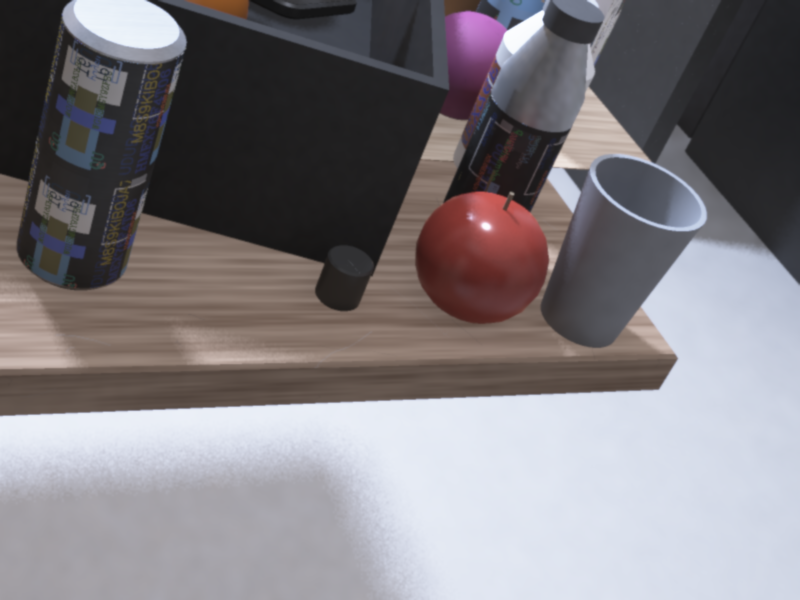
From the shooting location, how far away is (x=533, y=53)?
27.23 inches

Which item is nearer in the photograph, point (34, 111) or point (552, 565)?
point (34, 111)

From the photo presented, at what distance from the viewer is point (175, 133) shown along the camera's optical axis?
654 mm

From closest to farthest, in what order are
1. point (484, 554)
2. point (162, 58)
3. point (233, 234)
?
1. point (162, 58)
2. point (233, 234)
3. point (484, 554)

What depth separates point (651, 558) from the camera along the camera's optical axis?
1796mm

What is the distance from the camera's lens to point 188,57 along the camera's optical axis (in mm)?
628

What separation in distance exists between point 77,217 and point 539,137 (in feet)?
0.836

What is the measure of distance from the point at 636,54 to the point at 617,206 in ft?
5.872

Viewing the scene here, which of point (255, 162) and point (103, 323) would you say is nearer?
point (103, 323)

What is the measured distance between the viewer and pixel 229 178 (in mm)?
670

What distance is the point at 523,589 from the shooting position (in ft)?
5.484

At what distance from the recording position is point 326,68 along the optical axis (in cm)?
63.1

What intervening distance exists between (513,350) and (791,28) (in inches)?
80.96

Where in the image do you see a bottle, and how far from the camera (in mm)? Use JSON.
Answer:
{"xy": [531, 107], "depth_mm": 696}

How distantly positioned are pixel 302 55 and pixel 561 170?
6.509ft

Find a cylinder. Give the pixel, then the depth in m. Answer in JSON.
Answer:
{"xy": [344, 278], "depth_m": 0.662}

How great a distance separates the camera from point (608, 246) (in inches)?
26.77

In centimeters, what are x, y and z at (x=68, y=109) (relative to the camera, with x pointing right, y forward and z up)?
(-14.2, 55.9, 8.2)

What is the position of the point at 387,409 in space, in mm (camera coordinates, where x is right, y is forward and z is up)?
(-18, 1852, -155)
